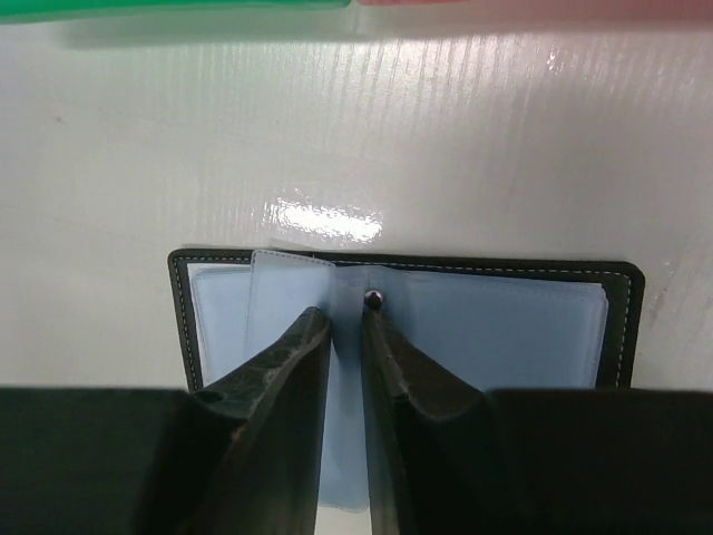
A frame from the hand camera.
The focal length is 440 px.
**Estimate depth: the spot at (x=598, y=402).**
Roughly 3 centimeters.

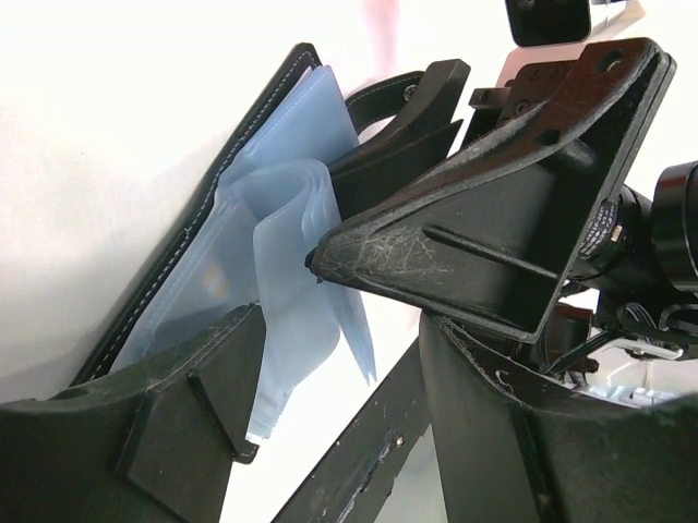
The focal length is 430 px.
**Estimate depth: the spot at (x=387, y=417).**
Roughly 36 centimeters.

